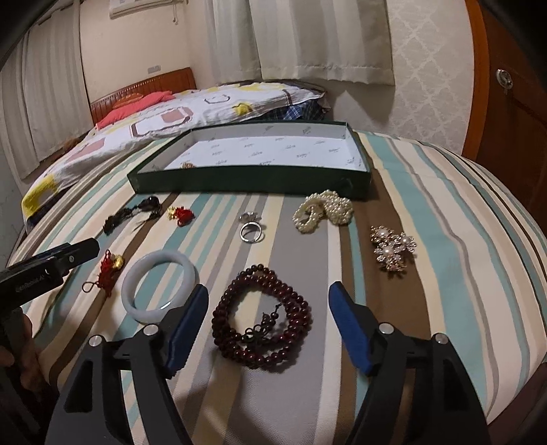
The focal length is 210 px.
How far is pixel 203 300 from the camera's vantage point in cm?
10.4

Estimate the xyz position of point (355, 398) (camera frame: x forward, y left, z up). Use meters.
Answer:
(0.082, -0.049, -0.091)

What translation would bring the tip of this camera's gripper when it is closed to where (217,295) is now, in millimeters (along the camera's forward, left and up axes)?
(15, 37, -7)

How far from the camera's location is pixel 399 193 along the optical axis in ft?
0.71

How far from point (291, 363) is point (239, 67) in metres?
1.55

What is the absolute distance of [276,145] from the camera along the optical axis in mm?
345

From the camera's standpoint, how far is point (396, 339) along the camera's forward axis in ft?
0.20

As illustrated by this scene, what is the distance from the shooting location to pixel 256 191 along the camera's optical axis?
0.24 m

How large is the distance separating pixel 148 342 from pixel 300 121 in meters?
0.40

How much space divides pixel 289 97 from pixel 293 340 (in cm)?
98.7

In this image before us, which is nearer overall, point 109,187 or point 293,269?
point 293,269

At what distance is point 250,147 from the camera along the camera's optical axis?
34.8cm

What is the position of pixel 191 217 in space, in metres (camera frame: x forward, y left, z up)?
(0.213, 0.080, 0.018)

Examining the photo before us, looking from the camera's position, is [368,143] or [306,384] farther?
[368,143]

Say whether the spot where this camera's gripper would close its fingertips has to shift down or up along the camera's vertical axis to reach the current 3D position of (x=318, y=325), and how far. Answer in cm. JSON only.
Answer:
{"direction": "down", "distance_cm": 2.0}

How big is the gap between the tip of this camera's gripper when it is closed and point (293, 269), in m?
0.03

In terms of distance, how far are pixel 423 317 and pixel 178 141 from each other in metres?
0.46

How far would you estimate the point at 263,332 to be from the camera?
11.6cm

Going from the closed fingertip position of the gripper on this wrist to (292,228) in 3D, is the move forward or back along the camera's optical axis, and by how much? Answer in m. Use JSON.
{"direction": "forward", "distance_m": 0.060}

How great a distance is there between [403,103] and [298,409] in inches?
37.91

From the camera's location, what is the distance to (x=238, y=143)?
36.8 cm

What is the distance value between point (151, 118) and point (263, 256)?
2.845 feet

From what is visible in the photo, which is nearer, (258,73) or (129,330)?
(129,330)

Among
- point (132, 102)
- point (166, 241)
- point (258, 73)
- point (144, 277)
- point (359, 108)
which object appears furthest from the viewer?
point (132, 102)

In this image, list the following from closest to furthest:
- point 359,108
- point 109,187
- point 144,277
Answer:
point 144,277 < point 109,187 < point 359,108

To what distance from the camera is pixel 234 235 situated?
18.9 centimetres

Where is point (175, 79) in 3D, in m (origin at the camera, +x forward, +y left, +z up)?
(1.929, 1.153, 1.971)
